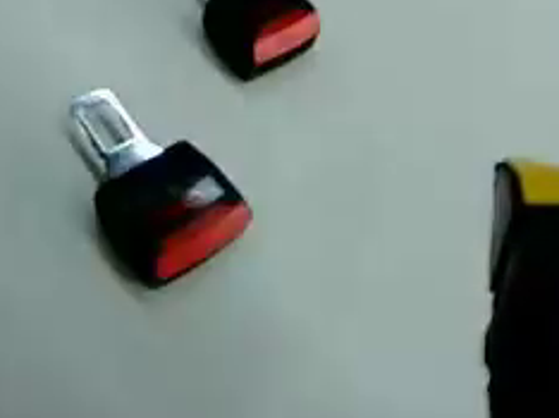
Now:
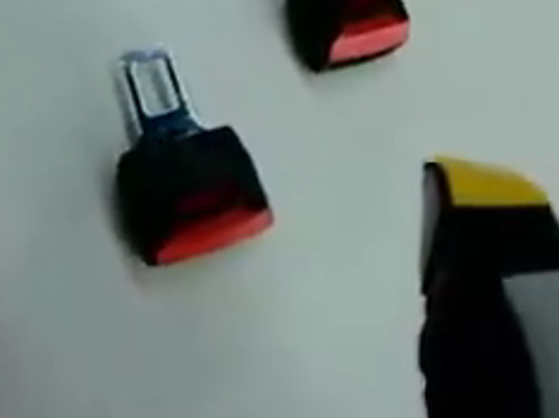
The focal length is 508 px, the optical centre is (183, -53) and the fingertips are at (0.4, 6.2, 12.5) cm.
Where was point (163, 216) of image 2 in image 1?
[149, 236]
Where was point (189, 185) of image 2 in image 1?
[165, 202]
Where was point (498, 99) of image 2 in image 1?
[423, 61]
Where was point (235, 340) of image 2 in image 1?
[253, 333]
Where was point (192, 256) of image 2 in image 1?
[188, 269]
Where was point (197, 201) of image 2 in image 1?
[176, 215]
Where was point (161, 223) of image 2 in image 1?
[149, 244]
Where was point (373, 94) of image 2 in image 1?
[305, 85]
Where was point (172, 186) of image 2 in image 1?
[149, 207]
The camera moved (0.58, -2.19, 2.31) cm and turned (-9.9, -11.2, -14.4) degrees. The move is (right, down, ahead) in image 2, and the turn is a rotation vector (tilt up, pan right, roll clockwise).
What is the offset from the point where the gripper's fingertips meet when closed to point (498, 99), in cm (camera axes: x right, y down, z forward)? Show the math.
In image 1: (423, 61)
Lens distortion: too large to triangulate
Depth ≈ 23.5 cm
Right of the camera ≈ 17.6 cm
Down from the camera ≈ 8.5 cm
From the fingertips = (right, down, depth) - fingertips = (17.6, 8.5, 23.5) - (0.4, 6.2, 12.5) = (17.2, 2.3, 11.0) cm
Would the fingertips close on that exact spot? no
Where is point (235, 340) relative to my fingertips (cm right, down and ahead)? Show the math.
In image 1: (253, 333)
Lens distortion: too large to triangulate
Depth ≈ 15.4 cm
Right of the camera ≈ 2.0 cm
Down from the camera ≈ 15.4 cm
From the fingertips = (right, down, depth) - fingertips = (2.0, 15.4, 15.4) - (0.4, 6.2, 12.5) = (1.6, 9.2, 2.9) cm
Would the fingertips close on that exact spot? no
